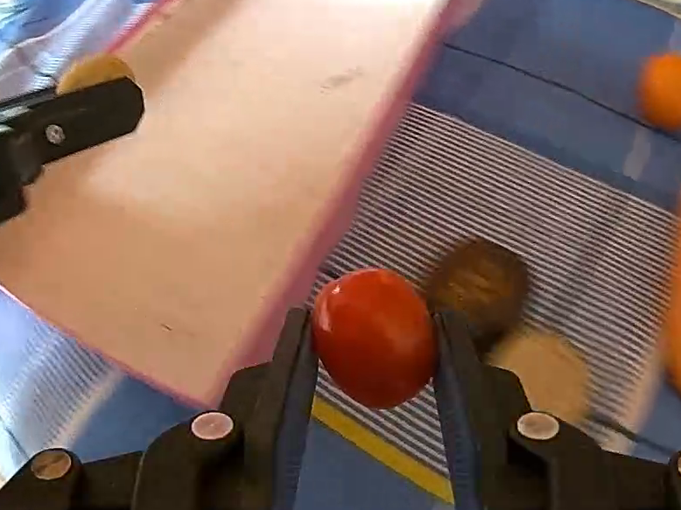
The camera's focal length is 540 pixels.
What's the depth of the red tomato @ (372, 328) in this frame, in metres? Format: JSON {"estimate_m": 0.104}
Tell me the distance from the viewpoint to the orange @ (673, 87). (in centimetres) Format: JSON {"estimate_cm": 22.9}
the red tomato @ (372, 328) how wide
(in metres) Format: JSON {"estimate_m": 0.024}
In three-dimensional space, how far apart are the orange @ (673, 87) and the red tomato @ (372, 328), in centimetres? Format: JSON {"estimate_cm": 20.6}
